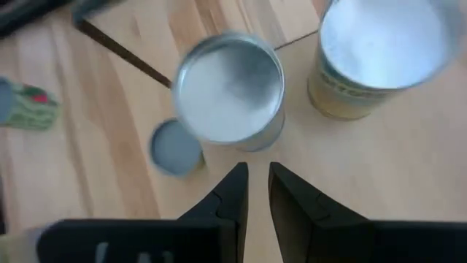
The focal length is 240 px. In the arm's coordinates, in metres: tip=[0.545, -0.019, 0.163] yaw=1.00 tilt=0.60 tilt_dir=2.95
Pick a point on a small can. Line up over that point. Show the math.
Small can: pixel (30, 106)
Going straight down, the gripper lands at: (281, 176)
Error right in the picture: about -0.316 m
Error up in the picture: about 0.089 m
Picture right, in the arm's axes = (cos(yaw), sin(yaw)) = (cos(1.00), sin(1.00)) = (0.540, 0.841)
Picture up, in the arm's axes = (-sin(yaw), cos(yaw)) = (-0.841, 0.540)
Move = error right * picture right + error up * picture up = -0.316 * (0.540, 0.841) + 0.089 * (-0.841, 0.540) = (-0.245, -0.218) m
New position = tip + move = (0.545, -0.019) + (-0.245, -0.218) = (0.300, -0.237) m
Distance to move = sqrt((-0.245)^2 + (-0.218)^2) = 0.328 m
Lined up to begin with (within 0.02 m)? 0.328 >= 0.02, so no
